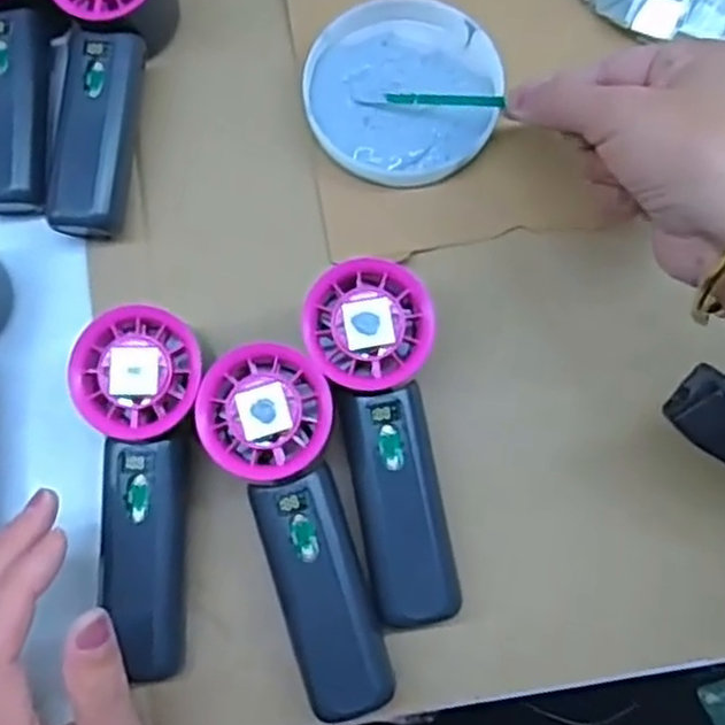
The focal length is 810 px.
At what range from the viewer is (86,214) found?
0.384 meters

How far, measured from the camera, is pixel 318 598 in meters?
0.345

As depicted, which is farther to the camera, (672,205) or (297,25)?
(297,25)

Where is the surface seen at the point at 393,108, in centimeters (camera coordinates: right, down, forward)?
(1.6, -13.3, 41.4)

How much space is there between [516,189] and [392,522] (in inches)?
7.18

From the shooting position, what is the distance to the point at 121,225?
0.397m

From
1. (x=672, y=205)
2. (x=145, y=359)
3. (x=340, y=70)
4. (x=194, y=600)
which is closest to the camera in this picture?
(x=672, y=205)

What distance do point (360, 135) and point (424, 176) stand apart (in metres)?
0.039

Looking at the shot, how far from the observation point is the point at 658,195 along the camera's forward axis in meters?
0.308

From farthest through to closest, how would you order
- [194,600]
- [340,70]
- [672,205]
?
[340,70] > [194,600] > [672,205]

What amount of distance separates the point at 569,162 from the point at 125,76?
22.6 centimetres

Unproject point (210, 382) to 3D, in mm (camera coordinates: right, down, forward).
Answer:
(-65, 8, 343)

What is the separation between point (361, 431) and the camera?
0.355 metres

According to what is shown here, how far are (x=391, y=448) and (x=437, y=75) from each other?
0.666 feet

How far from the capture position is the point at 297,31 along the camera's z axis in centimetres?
42.9

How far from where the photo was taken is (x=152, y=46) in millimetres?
423

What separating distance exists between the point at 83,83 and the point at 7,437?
17.7 cm

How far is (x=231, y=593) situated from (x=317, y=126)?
0.232 metres

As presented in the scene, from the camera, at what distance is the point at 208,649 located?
371mm

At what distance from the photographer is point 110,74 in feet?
1.275

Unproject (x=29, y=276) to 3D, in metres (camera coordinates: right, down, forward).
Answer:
(-0.171, -0.044, 0.407)

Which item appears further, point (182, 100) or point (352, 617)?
point (182, 100)
